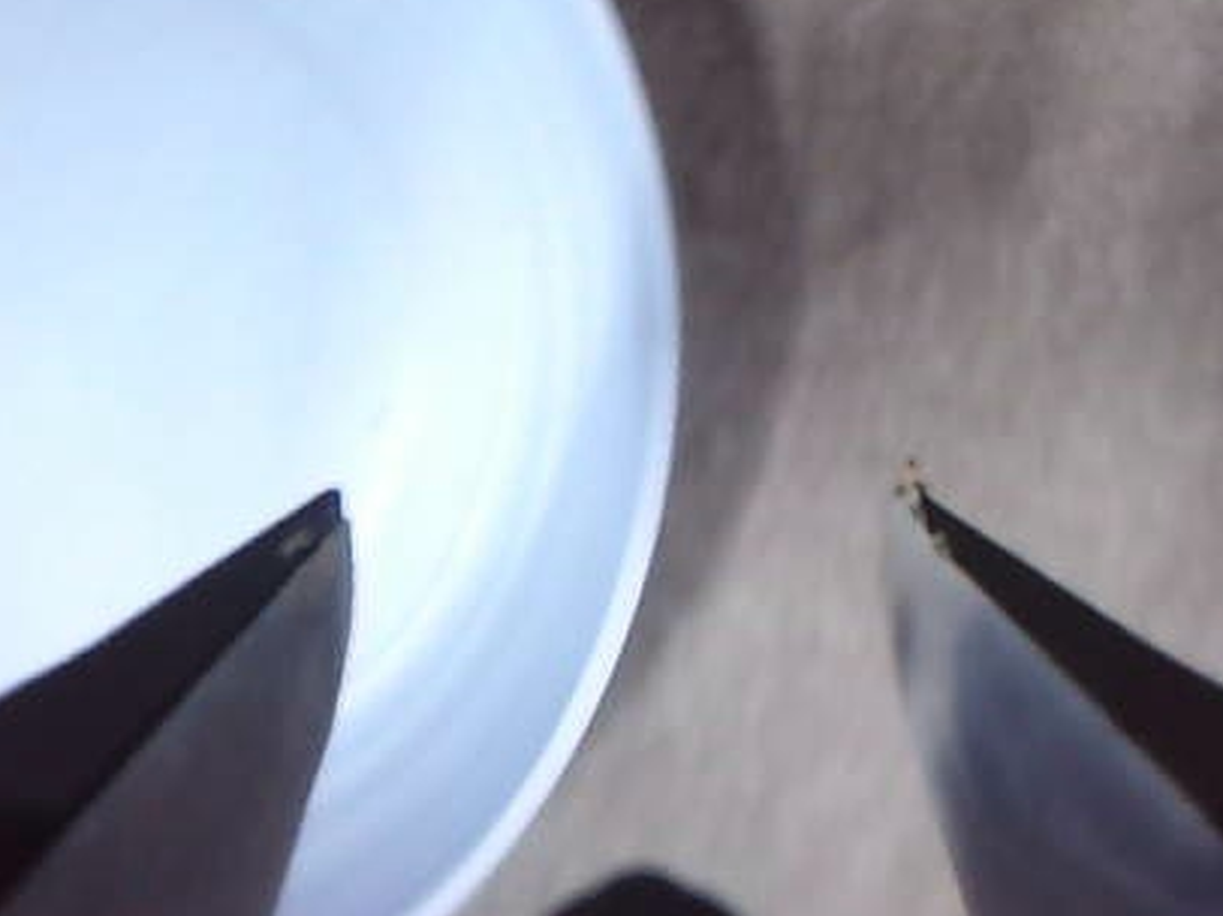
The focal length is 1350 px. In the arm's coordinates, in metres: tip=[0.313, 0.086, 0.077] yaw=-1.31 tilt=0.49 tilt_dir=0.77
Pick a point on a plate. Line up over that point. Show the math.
Plate: at (152, 146)
Where the gripper would land: (747, 504)
Gap right in the image ≈ -0.093 m
Gap up in the image ≈ 0.052 m
Image right, in the arm's axes = (cos(yaw), sin(yaw)) = (cos(-1.31), sin(-1.31)) = (0.258, -0.966)
Image up, in the arm's axes = (-sin(yaw), cos(yaw)) = (0.966, 0.258)
Move = gap right × image right + gap up × image up = -0.093 × (0.258, -0.966) + 0.052 × (0.966, 0.258) = (0.026, 0.103) m
Target = tip + move = (0.313, 0.086) + (0.026, 0.103) = (0.339, 0.189) m
Distance to move = √(0.026² + 0.103²) = 0.106 m
Lined up already (within 0.02 m)? 0.106 ≥ 0.02, so no
